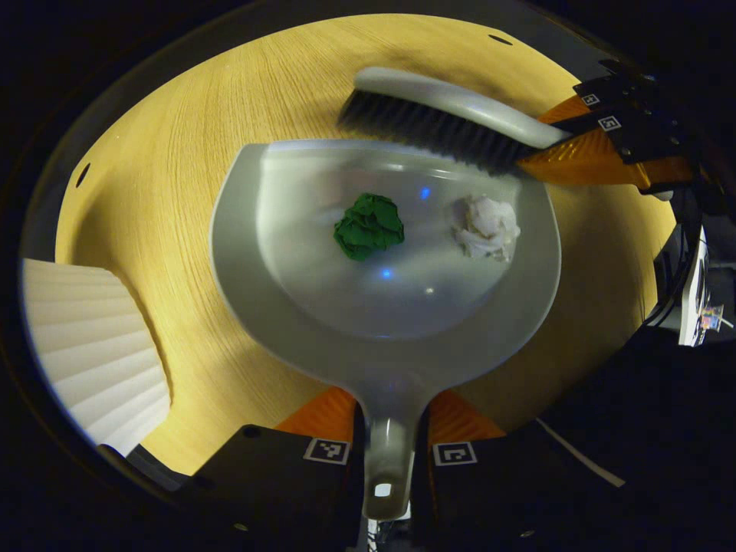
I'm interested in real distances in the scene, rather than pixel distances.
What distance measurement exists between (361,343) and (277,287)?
0.219 ft

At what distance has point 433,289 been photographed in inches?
6.08

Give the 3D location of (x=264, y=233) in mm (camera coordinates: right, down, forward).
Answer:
(-70, -32, 153)

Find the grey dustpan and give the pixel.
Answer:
[297, 307]

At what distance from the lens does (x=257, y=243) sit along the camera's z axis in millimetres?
151

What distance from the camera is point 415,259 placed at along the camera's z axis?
0.154 m

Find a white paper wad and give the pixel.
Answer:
(487, 226)

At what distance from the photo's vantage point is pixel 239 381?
0.496ft

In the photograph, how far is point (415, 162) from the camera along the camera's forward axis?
0.149 meters

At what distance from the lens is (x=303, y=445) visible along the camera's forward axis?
0.210 ft

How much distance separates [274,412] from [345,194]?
0.620 ft

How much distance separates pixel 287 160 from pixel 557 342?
0.275 m

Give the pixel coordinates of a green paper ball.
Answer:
[369, 226]

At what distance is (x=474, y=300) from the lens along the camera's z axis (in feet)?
0.505

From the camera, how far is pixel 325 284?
154 millimetres

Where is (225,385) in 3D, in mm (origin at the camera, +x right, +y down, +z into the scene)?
(-114, 95, 151)

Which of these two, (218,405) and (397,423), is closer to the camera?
(397,423)

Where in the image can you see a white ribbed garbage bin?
[90, 353]

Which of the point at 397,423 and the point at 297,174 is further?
the point at 297,174

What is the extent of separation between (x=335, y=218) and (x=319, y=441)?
13.9 cm

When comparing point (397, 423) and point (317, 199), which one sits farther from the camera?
point (317, 199)
